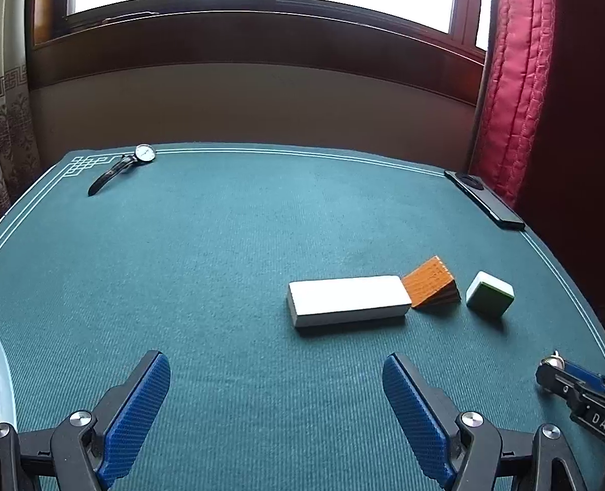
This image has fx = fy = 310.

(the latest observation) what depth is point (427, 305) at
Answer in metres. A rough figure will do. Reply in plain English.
I'd say 0.25 m.

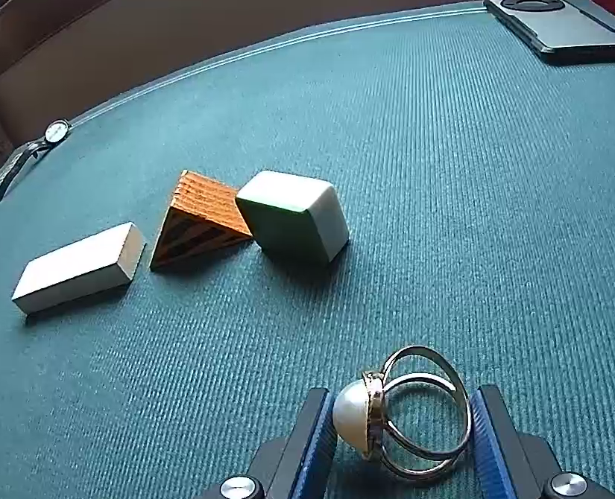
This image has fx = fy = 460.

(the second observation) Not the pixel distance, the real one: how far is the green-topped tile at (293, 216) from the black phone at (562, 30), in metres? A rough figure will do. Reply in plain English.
About 0.27 m apart.

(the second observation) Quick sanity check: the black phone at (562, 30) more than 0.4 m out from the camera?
nope

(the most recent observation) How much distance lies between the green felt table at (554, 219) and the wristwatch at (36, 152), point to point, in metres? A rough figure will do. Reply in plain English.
Best guess: 0.55 m.

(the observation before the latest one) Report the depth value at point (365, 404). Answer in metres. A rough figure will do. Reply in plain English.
Roughly 0.17 m.

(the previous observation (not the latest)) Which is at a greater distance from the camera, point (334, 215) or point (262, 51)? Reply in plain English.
Point (262, 51), I'd say.

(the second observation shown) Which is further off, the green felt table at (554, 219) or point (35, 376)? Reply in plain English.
Point (35, 376) is farther.

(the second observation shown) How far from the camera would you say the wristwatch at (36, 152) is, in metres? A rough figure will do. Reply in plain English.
The camera is 0.49 m from the wristwatch at (36, 152).

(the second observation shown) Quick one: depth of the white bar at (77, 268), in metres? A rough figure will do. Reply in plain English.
Its depth is about 0.22 m.

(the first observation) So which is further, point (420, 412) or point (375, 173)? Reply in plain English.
Point (375, 173).

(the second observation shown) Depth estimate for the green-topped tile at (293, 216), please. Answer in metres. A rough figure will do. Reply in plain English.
It's about 0.17 m away.

